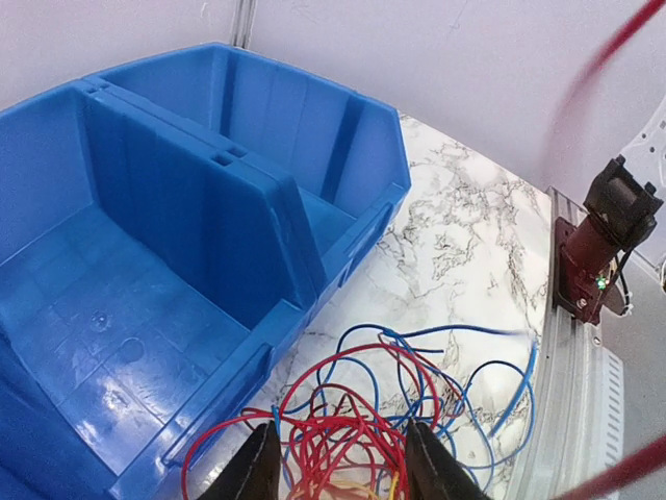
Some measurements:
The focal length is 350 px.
lens-to-point at (x=545, y=448) distance ... 21 centimetres
depth of the point at (x=355, y=457) ... 18 centimetres
estimated depth of the point at (x=49, y=406) ... 14 centimetres
the point at (x=285, y=221) distance from lens ... 16 centimetres
